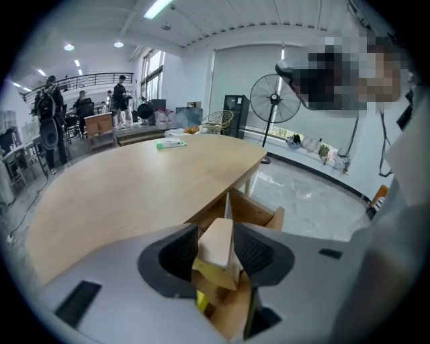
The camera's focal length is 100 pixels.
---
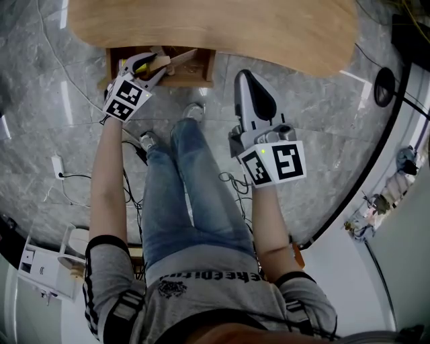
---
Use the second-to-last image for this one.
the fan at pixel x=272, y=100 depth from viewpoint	4 feet
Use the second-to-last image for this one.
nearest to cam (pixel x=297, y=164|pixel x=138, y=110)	pixel x=297, y=164
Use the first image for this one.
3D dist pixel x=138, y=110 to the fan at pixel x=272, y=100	11 feet
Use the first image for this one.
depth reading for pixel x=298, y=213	2 feet
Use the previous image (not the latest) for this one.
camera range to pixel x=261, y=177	4 feet
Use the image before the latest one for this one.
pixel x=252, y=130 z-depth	7 feet
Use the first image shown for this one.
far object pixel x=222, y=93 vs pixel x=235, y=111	pixel x=222, y=93
